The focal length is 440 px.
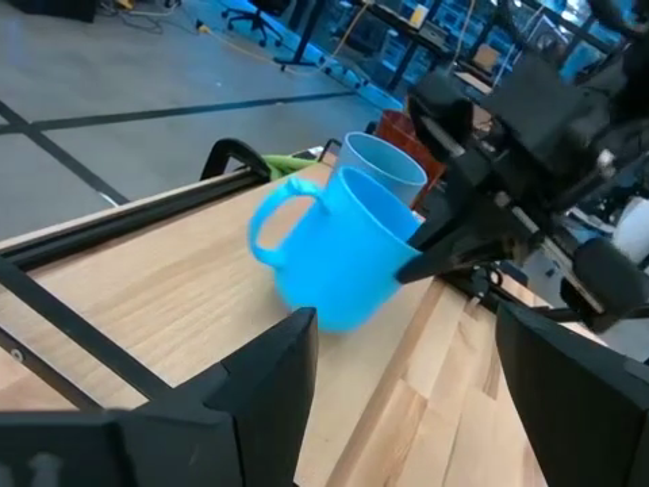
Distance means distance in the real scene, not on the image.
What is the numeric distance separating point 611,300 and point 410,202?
0.179 m

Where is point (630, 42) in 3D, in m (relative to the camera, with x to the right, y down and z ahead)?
(0.163, -0.107, 0.219)

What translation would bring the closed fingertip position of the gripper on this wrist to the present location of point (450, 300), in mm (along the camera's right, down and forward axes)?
(201, 80, 638)

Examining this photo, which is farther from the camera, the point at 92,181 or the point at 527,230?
the point at 92,181

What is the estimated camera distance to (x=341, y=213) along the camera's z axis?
0.265m

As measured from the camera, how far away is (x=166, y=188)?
228.5cm

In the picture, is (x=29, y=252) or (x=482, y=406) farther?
(x=482, y=406)

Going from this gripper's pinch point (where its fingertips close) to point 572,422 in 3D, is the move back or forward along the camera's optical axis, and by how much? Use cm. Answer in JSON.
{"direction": "back", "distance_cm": 3.8}

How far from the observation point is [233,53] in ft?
14.947

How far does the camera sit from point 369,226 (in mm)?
261

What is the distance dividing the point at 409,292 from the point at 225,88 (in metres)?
3.664

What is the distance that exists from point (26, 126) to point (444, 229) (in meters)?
2.467

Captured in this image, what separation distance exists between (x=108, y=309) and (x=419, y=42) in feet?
16.745

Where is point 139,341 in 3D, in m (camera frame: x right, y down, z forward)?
(-0.103, 0.055, 0.256)

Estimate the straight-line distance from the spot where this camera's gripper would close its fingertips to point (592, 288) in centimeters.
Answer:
17.2

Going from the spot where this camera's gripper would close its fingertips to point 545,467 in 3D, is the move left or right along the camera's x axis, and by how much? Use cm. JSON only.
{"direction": "right", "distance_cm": 2.2}

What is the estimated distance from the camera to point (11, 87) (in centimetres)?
239.4

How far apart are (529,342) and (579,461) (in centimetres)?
2.3

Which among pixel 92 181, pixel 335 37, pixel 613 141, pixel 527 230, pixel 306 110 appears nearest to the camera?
pixel 613 141

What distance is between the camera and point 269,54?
5124 mm

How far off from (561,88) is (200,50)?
4.498 metres

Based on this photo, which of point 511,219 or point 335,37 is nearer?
point 511,219

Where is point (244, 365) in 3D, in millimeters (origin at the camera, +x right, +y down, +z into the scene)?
(-13, 20, 74)

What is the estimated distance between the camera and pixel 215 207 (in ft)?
1.284

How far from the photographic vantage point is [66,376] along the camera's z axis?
224mm

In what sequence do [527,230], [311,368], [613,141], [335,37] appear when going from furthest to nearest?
[335,37] > [527,230] > [613,141] > [311,368]

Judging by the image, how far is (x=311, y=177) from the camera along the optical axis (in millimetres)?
523
